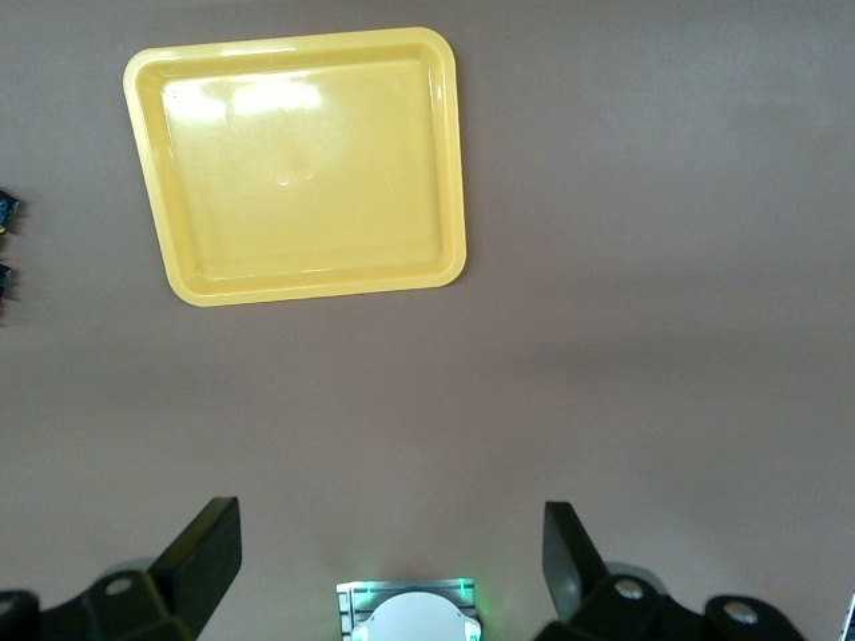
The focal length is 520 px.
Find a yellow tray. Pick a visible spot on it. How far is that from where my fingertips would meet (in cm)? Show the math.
Where the fingertips would meet: pixel (396, 510), depth ≈ 16.4 cm
Yellow tray: pixel (301, 160), depth ≈ 56.9 cm
Forward = object depth - fingertip depth = 56.9 - 16.4 = 40.5 cm
Right of the fingertips ≈ -13.2 cm
Down from the fingertips ≈ -23.8 cm
Total distance = √(forward² + right² + down²) = √(40.5² + (-13.2)² + (-23.8)²) = 48.8 cm
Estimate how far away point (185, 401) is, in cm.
64.9
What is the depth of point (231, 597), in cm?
74.3
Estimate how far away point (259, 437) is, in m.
0.667
